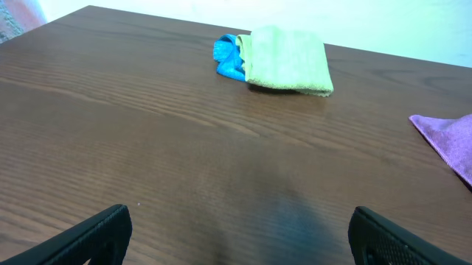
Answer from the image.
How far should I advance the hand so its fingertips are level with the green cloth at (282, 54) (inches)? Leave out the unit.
12.9
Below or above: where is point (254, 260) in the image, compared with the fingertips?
below
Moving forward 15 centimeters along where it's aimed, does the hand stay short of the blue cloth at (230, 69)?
yes
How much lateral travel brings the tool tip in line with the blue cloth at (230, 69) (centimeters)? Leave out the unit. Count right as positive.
-1.3
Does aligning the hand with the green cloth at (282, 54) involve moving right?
yes
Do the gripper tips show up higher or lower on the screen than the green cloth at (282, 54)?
lower
